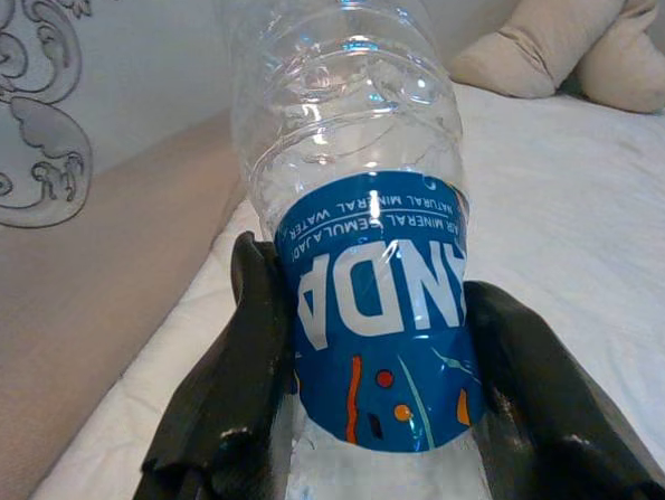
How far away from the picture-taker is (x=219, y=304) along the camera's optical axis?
32.1 centimetres

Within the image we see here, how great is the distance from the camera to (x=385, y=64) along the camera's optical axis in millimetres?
108

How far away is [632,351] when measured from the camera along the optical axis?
1.130 ft

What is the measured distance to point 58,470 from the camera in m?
0.218

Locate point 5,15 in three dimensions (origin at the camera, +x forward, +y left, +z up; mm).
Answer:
(240, 171, 123)

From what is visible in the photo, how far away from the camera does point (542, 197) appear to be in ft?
1.874

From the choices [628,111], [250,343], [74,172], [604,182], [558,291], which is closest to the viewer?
[250,343]

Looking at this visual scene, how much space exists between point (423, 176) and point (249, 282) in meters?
0.038

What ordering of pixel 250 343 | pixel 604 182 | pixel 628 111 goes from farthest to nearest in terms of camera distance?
pixel 628 111 > pixel 604 182 > pixel 250 343

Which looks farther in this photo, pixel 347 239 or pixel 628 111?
pixel 628 111

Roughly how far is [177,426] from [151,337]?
0.829ft

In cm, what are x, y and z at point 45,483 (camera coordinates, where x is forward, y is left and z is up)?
(21.2, 13.4, -10.9)

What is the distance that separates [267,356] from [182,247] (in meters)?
0.316

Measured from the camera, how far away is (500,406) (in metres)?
0.068

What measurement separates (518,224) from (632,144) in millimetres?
472

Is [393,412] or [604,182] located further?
[604,182]

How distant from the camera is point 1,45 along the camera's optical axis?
239 millimetres

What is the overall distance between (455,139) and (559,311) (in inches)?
12.67

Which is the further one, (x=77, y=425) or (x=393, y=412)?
(x=77, y=425)

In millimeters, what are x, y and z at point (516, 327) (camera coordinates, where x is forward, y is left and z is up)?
(71, -29, -12)

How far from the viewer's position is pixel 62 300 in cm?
26.1

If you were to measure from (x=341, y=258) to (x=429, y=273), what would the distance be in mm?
15

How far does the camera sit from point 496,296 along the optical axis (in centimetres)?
8.1
